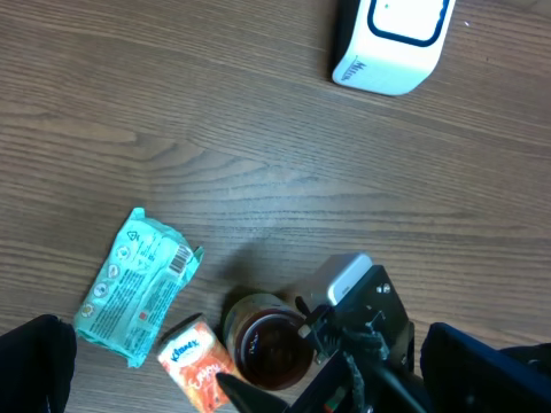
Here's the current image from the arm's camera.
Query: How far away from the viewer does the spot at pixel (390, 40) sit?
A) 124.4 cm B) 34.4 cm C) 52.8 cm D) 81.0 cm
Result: B) 34.4 cm
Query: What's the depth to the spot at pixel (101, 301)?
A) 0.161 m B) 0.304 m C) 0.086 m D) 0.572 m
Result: B) 0.304 m
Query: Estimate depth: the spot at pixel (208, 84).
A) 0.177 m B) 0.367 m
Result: B) 0.367 m
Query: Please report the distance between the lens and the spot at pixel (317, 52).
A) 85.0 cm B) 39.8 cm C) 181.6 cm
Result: B) 39.8 cm
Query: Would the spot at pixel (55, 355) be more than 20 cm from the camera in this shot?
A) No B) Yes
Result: A) No
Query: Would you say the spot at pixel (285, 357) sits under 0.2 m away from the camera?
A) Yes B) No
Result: B) No
